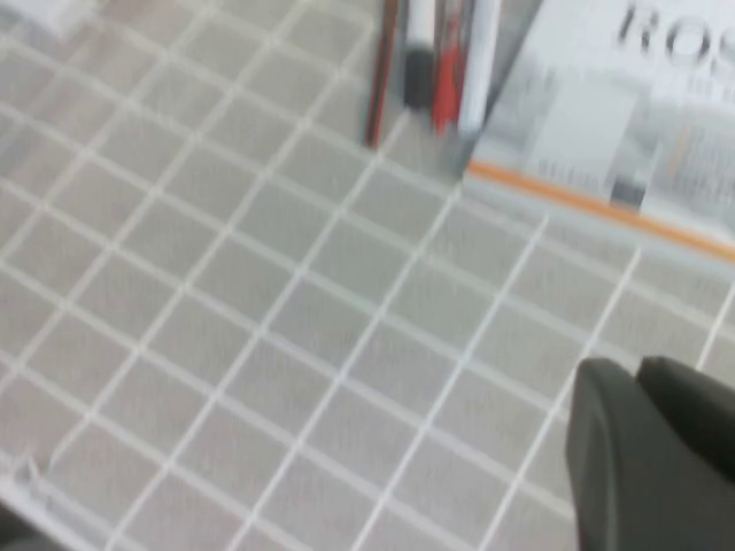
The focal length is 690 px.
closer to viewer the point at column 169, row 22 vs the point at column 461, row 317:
The point at column 461, row 317
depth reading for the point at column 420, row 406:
332 millimetres
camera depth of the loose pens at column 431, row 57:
390 millimetres
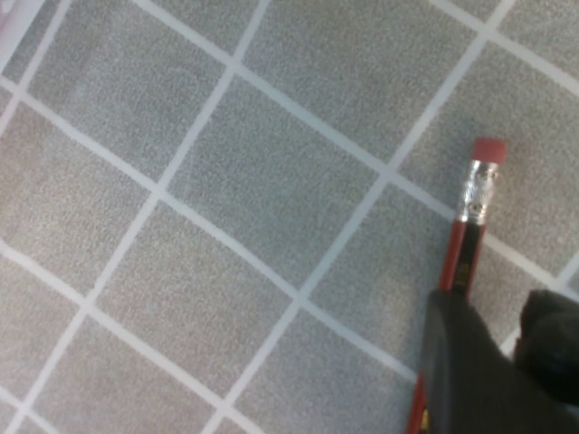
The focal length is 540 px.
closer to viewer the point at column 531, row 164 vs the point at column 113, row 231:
The point at column 531, row 164
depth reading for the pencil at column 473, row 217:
130 millimetres
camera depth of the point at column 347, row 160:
138 millimetres
